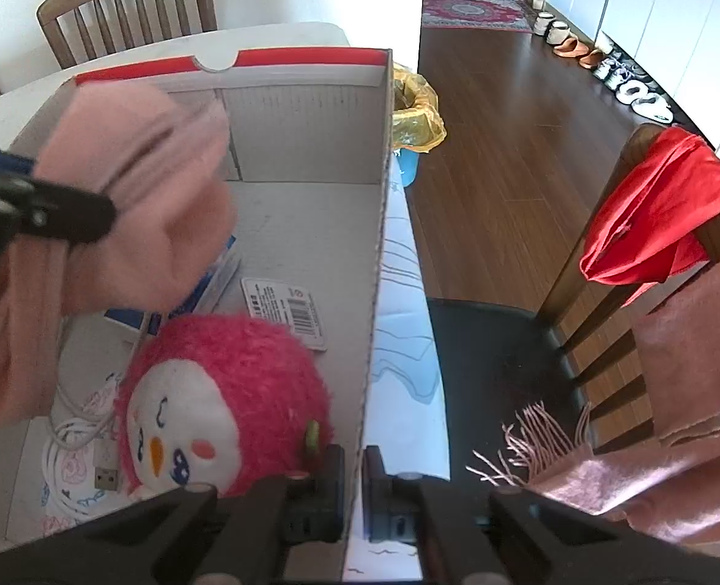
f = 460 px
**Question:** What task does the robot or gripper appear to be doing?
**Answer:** It seems to be moving a pink cloth into or out of a box.

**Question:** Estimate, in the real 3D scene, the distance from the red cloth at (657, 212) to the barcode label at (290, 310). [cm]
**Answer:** 36.0 cm

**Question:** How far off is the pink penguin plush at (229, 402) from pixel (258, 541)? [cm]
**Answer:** 8.6 cm

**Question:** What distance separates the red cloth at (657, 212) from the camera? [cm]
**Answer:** 37.0 cm

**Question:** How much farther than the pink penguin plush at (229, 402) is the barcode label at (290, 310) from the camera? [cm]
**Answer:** 10.1 cm

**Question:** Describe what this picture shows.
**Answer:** Grippers are working at an open box on a table, with a pink cloth and various items in and above it, next to a dark wooden chair draped with fabric in a room with a wood floor.

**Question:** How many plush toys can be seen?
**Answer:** There is one plush toy in view.

